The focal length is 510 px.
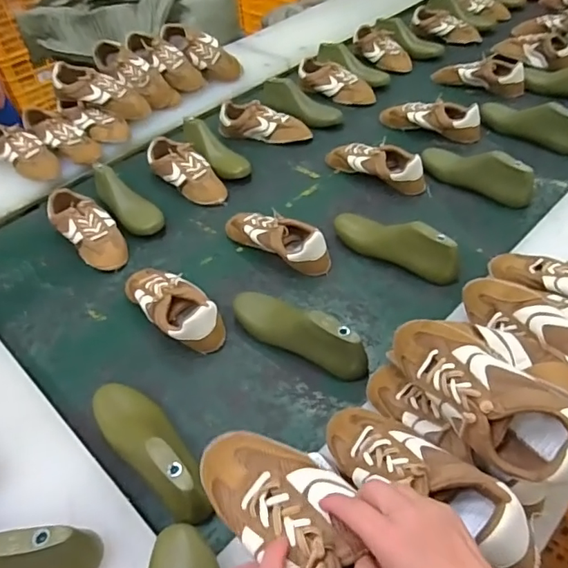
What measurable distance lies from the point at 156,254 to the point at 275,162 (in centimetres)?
37.2

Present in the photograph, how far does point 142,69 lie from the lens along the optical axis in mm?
1271

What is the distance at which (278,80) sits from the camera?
4.261 feet

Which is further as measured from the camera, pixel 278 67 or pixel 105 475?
pixel 278 67

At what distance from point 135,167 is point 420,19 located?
3.292 feet

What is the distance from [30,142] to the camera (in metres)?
1.13

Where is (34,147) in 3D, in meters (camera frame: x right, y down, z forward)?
(-0.551, -0.301, 1.124)

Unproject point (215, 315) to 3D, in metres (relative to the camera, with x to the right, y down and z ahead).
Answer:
(-0.105, 0.049, 0.790)

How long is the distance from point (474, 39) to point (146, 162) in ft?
3.40

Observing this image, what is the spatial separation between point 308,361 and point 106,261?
0.45m

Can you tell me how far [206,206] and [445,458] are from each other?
738 mm

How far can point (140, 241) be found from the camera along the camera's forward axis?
1000 millimetres

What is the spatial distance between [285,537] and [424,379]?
241 millimetres

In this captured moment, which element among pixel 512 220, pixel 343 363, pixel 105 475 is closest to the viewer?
pixel 105 475

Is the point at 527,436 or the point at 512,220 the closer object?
the point at 527,436

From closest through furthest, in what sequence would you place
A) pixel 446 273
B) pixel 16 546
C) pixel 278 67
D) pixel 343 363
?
pixel 16 546, pixel 343 363, pixel 446 273, pixel 278 67

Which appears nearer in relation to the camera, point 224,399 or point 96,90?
point 224,399

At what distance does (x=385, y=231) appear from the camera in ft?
2.87

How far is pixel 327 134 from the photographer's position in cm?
124.1

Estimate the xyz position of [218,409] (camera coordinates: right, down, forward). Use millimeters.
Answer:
(-94, 179, 726)

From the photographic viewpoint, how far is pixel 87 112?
1.21 m

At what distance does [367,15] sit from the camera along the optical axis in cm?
163.6

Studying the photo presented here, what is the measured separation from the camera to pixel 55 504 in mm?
606
